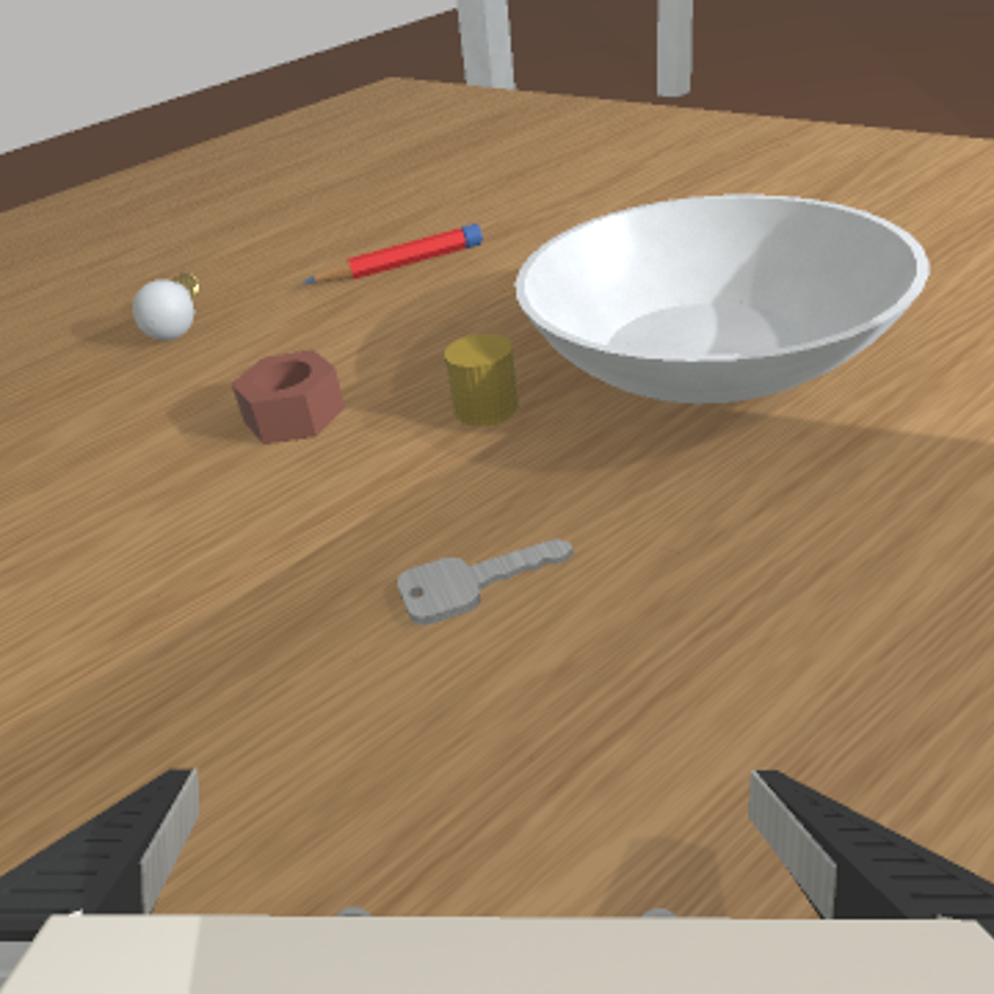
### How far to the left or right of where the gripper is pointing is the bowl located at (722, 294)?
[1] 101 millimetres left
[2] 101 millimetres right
[2]

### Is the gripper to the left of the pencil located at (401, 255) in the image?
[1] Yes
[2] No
[2]

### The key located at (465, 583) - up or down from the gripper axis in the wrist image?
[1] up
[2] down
[1]

